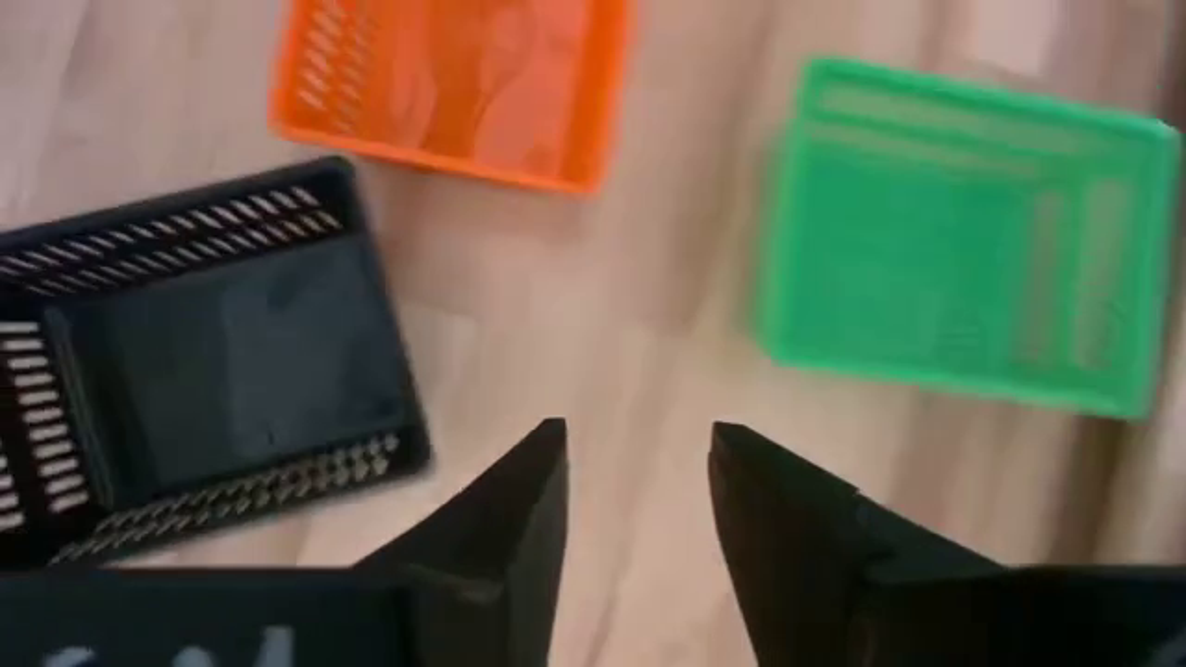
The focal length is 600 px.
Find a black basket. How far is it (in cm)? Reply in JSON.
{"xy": [186, 352], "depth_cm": 24.1}
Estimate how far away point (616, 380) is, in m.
0.263
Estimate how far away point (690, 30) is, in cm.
26.6
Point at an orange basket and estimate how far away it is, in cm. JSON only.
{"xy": [454, 84], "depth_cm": 25.3}
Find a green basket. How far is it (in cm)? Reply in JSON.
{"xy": [964, 232], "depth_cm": 28.1}
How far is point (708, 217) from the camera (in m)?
0.267
